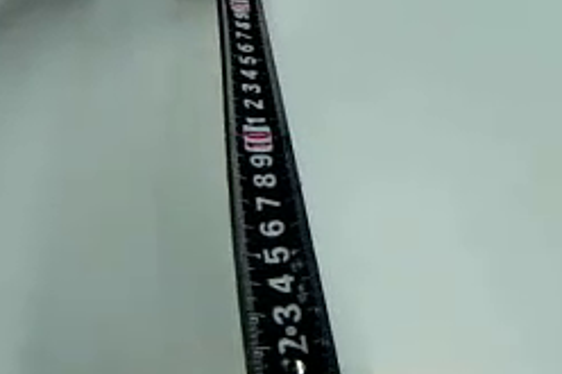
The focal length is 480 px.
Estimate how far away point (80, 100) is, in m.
0.212
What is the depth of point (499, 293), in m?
0.141
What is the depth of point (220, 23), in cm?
23.8
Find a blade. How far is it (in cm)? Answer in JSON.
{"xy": [254, 168], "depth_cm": 16.7}
